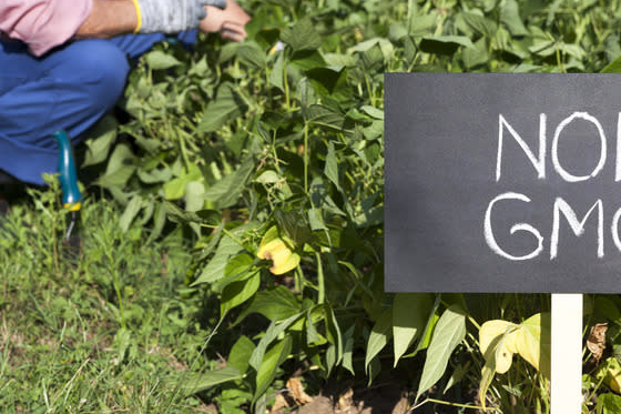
what depth is the gardening glove near column 176, row 6 at
Give it in feet.
7.8 feet
What's the distance from my viewpoint to the blue handled tool near column 68, row 179, in feet?
7.6 feet
